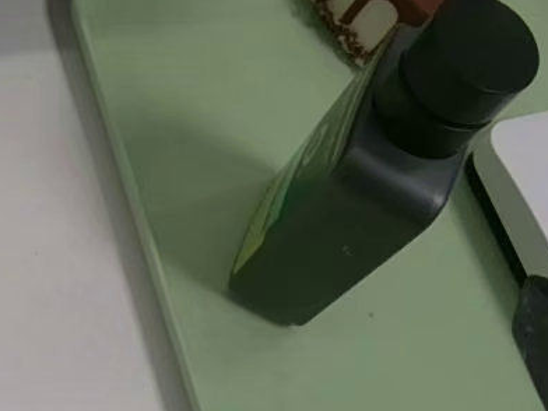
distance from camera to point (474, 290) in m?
About 0.396 m.
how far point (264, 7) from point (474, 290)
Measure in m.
About 0.154 m.
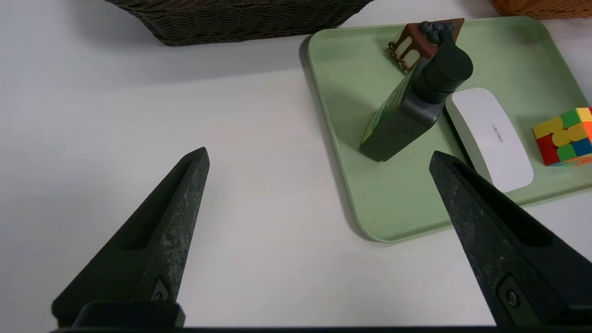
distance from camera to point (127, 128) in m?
About 0.306 m.
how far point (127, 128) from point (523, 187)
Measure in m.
About 0.461 m.
